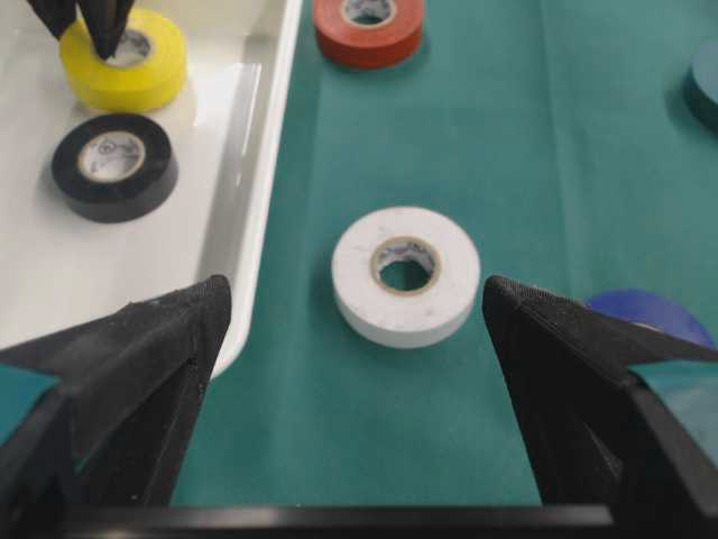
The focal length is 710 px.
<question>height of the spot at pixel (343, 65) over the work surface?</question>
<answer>about 0.000 meters</answer>
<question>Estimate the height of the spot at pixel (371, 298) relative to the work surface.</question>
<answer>about 0.018 meters</answer>
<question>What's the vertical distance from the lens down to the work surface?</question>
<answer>about 0.335 meters</answer>
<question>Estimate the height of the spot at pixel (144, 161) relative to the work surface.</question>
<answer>about 0.023 meters</answer>
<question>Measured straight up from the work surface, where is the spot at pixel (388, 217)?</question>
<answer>about 0.018 meters</answer>
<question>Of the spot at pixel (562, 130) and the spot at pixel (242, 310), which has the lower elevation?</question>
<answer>the spot at pixel (562, 130)</answer>
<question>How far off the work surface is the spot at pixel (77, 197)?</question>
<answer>about 0.022 meters</answer>
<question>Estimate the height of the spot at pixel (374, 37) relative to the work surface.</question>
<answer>about 0.019 meters</answer>
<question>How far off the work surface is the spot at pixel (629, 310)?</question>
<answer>about 0.018 meters</answer>
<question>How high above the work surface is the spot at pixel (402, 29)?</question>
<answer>about 0.019 meters</answer>
